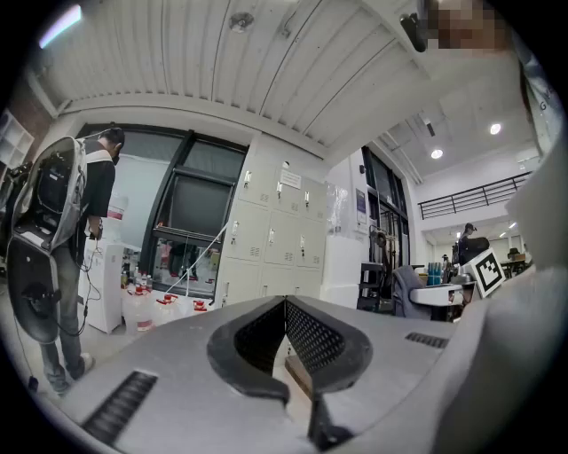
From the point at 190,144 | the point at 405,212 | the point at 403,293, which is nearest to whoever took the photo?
the point at 403,293

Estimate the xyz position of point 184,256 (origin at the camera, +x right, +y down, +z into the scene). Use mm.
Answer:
(-1230, 362, 1399)

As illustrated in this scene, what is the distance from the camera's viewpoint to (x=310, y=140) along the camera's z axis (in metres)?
1.957

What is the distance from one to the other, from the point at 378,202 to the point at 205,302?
166.12 inches

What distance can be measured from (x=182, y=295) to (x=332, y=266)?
69.75 inches

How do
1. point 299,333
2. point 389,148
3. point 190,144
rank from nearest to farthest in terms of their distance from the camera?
point 299,333
point 190,144
point 389,148

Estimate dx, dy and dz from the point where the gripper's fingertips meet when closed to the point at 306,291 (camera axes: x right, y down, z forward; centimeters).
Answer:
(19.3, 53.8, 104.6)

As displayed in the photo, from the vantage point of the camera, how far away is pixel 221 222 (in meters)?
1.628

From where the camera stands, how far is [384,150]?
138.77 inches

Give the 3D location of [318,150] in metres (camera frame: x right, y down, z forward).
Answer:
(0.559, -1.291, 2.030)

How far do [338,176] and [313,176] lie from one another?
0.599 metres

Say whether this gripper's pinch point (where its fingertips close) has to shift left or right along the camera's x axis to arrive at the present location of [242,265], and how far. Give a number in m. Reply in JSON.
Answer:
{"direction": "left", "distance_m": 0.325}

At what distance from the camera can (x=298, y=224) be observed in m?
1.221

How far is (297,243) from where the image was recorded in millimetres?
1190

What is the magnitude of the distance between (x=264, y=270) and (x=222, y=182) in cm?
131.7

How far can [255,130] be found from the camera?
5.467ft

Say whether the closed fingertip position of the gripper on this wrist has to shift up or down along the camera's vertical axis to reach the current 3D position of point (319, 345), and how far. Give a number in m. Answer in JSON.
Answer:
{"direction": "down", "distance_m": 0.018}

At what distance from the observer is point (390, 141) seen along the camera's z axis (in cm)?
330.1

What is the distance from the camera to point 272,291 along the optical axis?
1.032 meters

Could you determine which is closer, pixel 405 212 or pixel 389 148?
pixel 389 148

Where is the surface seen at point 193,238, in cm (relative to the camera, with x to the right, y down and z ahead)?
(-109.8, 13.1, 142.5)

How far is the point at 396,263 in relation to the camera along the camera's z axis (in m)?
3.160

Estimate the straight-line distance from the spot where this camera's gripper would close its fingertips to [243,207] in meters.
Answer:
1.006

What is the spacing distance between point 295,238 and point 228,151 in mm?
1756

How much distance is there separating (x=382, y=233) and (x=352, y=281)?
2.895 feet

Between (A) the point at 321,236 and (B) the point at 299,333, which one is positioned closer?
(B) the point at 299,333

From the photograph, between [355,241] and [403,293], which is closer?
[403,293]
